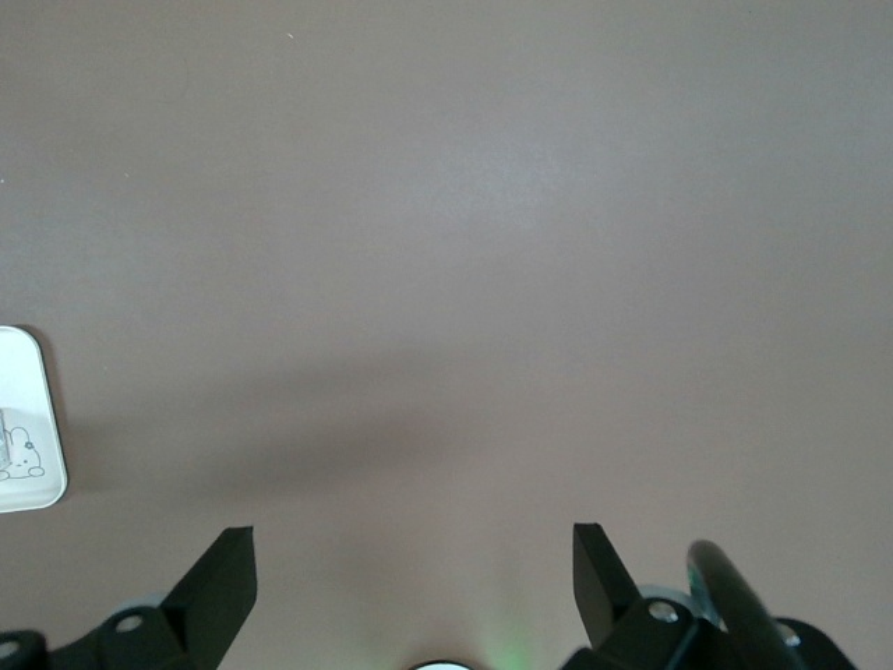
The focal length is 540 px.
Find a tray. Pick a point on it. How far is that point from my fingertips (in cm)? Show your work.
Where the fingertips would meet: at (414, 533), depth ≈ 16.4 cm
Tray: at (29, 419), depth ≈ 62.9 cm
Forward = object depth − fingertip depth = 62.9 − 16.4 = 46.5 cm
Right of the fingertips ≈ -48.3 cm
Down from the fingertips ≈ 3.7 cm
Distance = √(forward² + right² + down²) = √(46.5² + (-48.3)² + 3.7²) = 67.1 cm
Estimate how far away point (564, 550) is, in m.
0.68
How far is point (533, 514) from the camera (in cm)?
67.1
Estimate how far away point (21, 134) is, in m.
0.59
